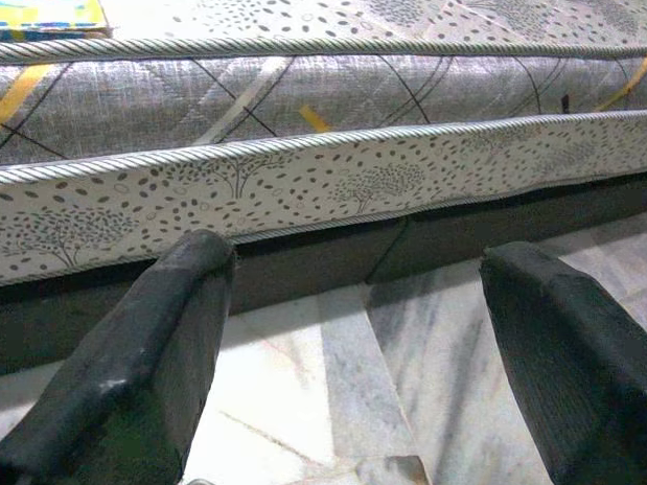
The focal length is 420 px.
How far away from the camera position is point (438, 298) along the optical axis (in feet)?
2.428

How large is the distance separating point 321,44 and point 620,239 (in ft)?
3.004

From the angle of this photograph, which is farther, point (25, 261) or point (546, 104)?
point (546, 104)

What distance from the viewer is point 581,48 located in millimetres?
406

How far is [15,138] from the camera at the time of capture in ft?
0.805

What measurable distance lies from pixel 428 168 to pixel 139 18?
0.281 m

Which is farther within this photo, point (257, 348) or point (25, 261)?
point (257, 348)

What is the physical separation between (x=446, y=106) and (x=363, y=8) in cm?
10.7

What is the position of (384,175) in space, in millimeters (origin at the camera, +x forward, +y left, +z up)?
(404, -58, 64)

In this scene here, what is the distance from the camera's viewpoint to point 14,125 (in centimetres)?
24.1

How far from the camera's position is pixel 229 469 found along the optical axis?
0.522 meters

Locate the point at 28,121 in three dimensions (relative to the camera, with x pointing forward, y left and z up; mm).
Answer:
(243, 170, 70)

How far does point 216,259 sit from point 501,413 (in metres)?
0.705

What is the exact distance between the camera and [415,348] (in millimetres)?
682

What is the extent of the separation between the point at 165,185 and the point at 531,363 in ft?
0.938

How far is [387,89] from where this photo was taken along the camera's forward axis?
33.0 centimetres

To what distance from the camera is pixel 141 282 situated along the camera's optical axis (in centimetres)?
7.1

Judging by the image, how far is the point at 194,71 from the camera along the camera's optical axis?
0.266 meters

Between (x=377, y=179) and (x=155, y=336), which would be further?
(x=377, y=179)

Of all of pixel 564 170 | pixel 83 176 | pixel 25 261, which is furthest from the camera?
pixel 564 170

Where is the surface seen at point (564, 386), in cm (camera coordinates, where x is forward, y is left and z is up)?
(6.9, -3.9, -2.3)

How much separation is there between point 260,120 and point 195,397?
0.834 ft

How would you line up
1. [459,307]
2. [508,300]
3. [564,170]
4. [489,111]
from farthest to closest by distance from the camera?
[459,307] → [564,170] → [489,111] → [508,300]
